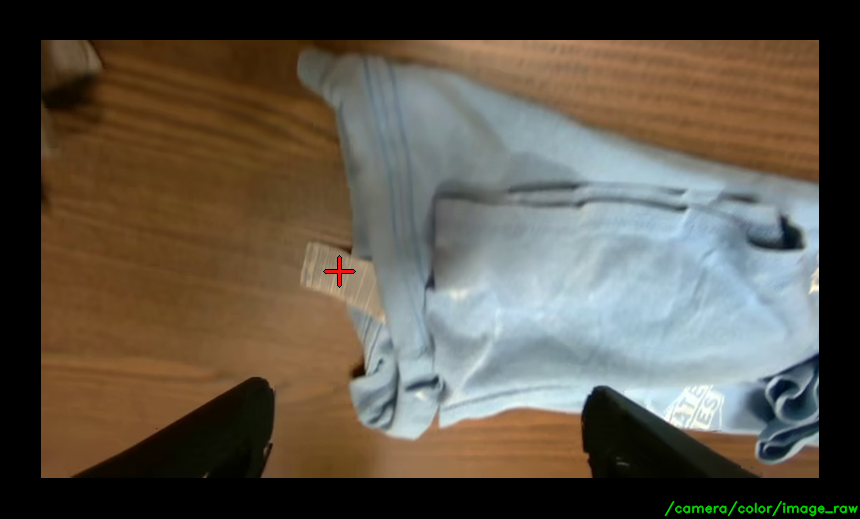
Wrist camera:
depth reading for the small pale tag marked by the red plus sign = 198mm
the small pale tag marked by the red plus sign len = 40mm
